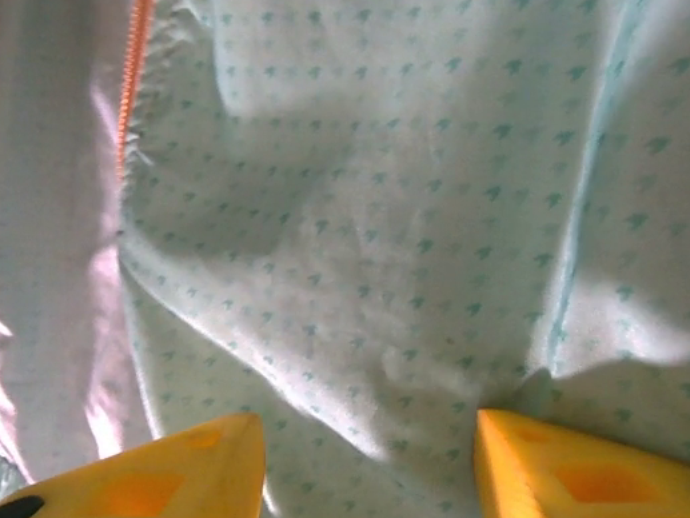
> Tell me the distance from the viewpoint to the point at (486, 131). Tell me briefly.
Close to 8.1 centimeters.
> Depth of the point at (471, 403) from the viewer? Tell me briefly.
8.9 centimeters from the camera.
> What's the depth of the point at (275, 168) in this frame? Tell me briefly.
10.5 centimeters from the camera.
